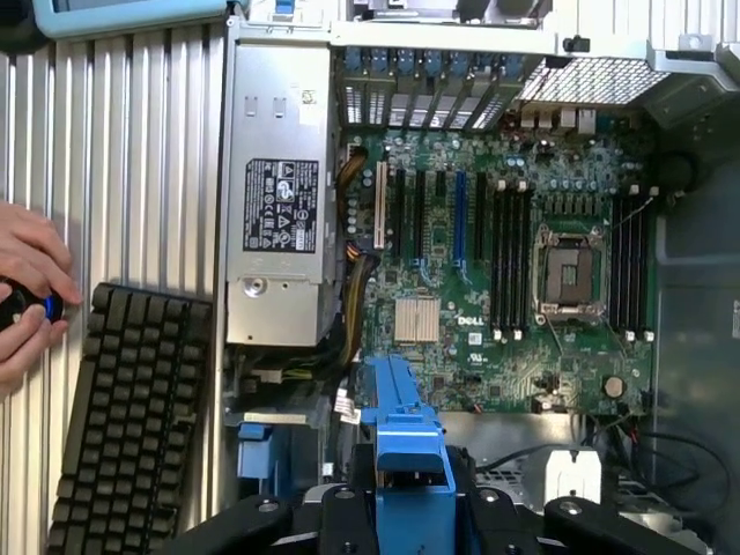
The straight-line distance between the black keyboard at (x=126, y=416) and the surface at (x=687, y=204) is 0.59m.
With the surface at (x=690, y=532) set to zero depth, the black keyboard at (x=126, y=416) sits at 0.09m.
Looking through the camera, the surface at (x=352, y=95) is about 0.39m away.
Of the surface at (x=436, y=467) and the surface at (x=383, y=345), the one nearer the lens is the surface at (x=436, y=467).
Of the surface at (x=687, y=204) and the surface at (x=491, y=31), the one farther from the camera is the surface at (x=687, y=204).
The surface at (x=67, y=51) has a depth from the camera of 0.48m.
